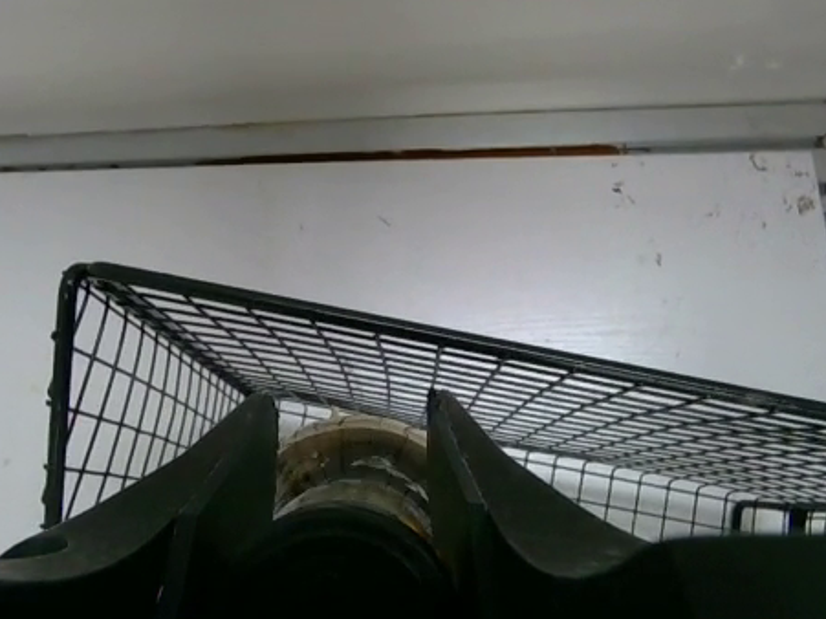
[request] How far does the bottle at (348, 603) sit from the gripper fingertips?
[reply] Around 70mm, I'd say.
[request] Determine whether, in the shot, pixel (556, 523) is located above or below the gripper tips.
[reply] Pixel (556, 523) appears below the gripper tips in the shot.
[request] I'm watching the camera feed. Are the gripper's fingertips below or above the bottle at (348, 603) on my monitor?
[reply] The gripper's fingertips appear above the bottle at (348, 603) in the camera image.
